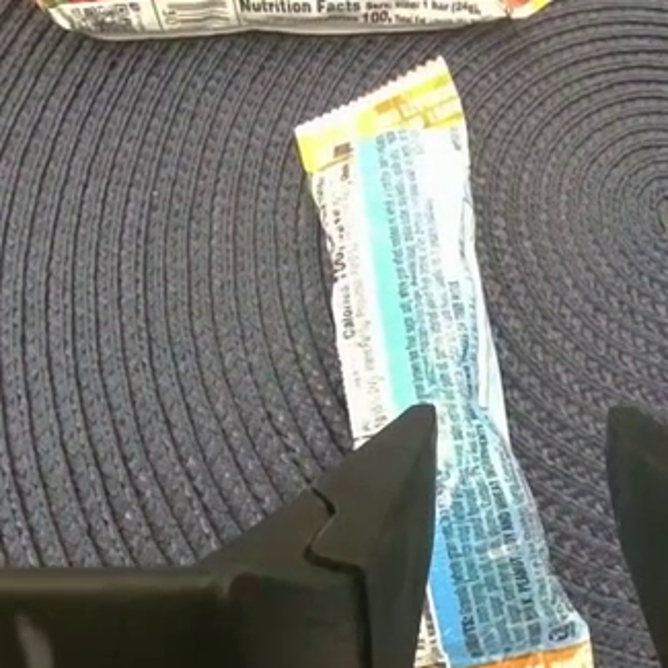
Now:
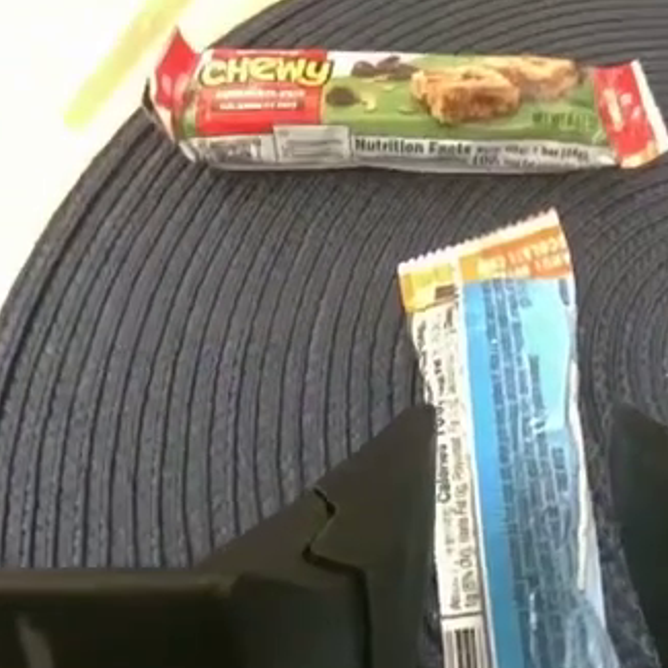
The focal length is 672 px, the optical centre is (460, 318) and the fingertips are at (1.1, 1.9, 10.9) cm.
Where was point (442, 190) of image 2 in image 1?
[335, 50]
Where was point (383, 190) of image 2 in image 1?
[275, 53]
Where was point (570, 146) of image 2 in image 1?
out of view
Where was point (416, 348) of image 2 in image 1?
[316, 203]
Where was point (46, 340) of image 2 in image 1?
out of view
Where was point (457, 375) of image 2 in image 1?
[355, 222]
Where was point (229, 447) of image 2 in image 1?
[141, 314]
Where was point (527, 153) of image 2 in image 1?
[417, 7]
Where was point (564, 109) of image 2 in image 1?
out of view
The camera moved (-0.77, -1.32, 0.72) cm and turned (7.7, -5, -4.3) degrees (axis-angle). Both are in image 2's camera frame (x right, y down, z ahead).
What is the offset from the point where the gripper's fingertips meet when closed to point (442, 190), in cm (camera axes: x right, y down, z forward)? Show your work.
Match in image 1: (335, 50)
Lens distortion: small
Corrected for the turn = (335, 50) rotated by (-7.7, 5, 4.3) degrees = (415, 146)
Disparity in y = 146 − 190 = -44 px
Pixels from centre = 146 − 318 = -172 px
Depth = (focal length × move down − pixels from centre × move ahead) ÷ disparity = (672 × (-1.32) − (-172) × 0.72) ÷ (-44) = (-887.04 − (-123.84)) ÷ (-44) = -763.2 ÷ (-44) = 17.3 cm
Right of the camera = (x − centre x) × depth ÷ focal length = (442 − 460) × 17.3 ÷ 672 = -0.5 cm
Down from the camera = (y − centre y) × depth ÷ focal length = (190 − 318) × 17.3 ÷ 672 = -3.3 cm
From the fingertips = (right, down, depth) − fingertips = (-0.5, -3.3, 17.3) − (1.1, 1.9, 10.9) = (-1.6, -5.2, 6.4) cm
Between the fingers? no
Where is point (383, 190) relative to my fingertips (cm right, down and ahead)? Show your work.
Match in image 1: (275, 53)
Lens distortion: small
Corrected for the turn = (275, 53) rotated by (-7.7, 5, 4.3) degrees = (359, 146)
Disparity in y = 146 − 190 = -44 px
Pixels from centre = 146 − 318 = -172 px
Depth = (focal length × move down − pixels from centre × move ahead) ÷ disparity = (672 × (-1.32) − (-172) × 0.72) ÷ (-44) = (-887.04 − (-123.84)) ÷ (-44) = -763.2 ÷ (-44) = 17.3 cm
Right of the camera = (x − centre x) × depth ÷ focal length = (383 − 460) × 17.3 ÷ 672 = -2.0 cm
Down from the camera = (y − centre y) × depth ÷ focal length = (190 − 318) × 17.3 ÷ 672 = -3.3 cm
From the fingertips = (right, down, depth) − fingertips = (-2.0, -3.3, 17.3) − (1.1, 1.9, 10.9) = (-3.1, -5.2, 6.4) cm
Between the fingers? no
